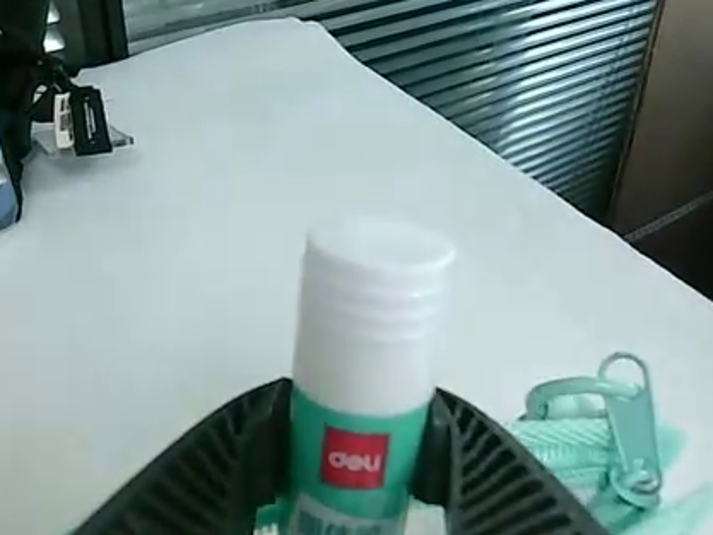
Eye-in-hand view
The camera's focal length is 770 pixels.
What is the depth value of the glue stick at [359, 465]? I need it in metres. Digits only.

0.125

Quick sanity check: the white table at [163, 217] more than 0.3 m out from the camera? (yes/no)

yes

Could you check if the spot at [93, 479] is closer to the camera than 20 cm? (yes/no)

no

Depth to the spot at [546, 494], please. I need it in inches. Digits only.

4.1

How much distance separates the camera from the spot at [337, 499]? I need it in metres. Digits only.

0.127

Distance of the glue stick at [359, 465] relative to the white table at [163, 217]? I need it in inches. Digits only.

14.5

